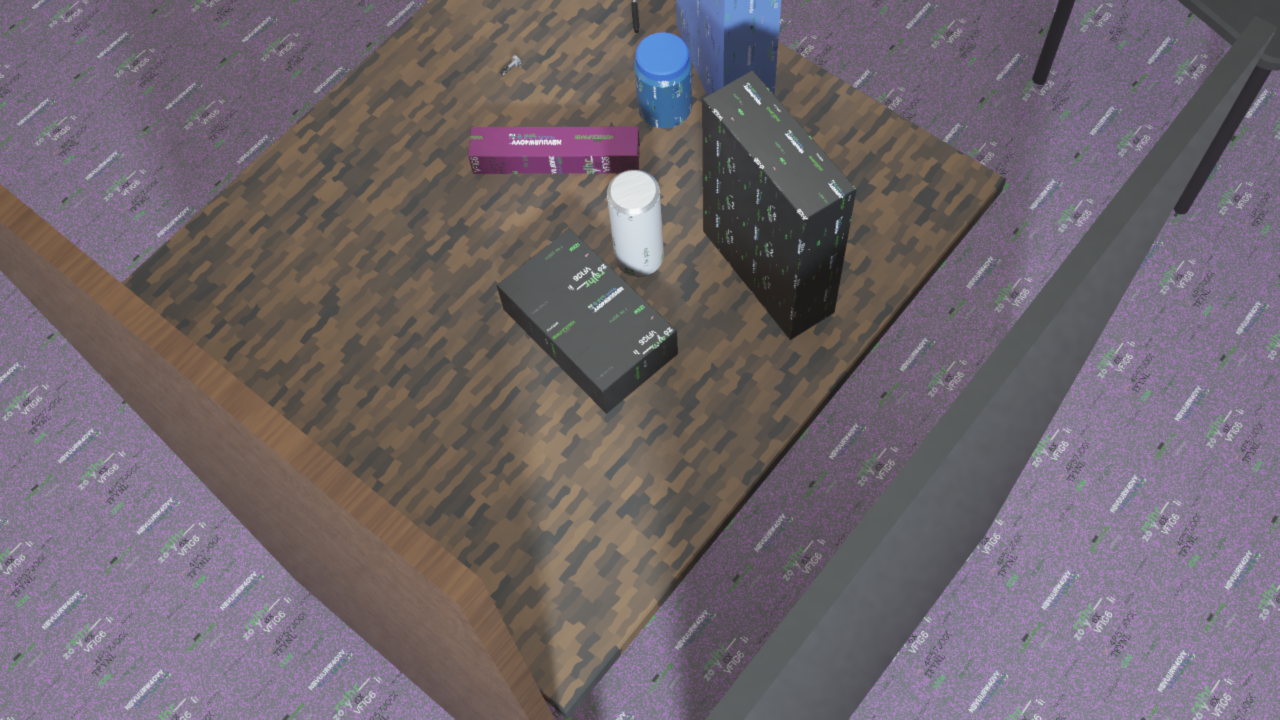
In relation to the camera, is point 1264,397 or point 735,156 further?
point 1264,397

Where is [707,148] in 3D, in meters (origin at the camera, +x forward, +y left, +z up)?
(1.329, -0.066, 0.207)

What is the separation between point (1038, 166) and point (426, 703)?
150.1 cm

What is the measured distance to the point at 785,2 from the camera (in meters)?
2.800

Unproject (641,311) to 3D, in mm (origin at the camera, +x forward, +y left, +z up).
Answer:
(1382, -2, 49)

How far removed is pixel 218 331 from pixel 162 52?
158.5cm

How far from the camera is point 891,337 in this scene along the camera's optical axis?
2.454 metres

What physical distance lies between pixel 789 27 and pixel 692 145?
1334 mm

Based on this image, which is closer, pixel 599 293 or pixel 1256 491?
pixel 599 293

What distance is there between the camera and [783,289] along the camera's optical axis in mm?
1354

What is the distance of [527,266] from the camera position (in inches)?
55.56

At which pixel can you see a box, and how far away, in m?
(554, 150), 1.497 m

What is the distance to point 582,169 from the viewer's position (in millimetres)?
1517

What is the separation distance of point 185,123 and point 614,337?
5.555ft

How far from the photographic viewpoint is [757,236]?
1.338m

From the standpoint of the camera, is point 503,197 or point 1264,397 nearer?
point 503,197

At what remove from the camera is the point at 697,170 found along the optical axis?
4.986ft

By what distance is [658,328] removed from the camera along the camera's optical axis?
137.3cm
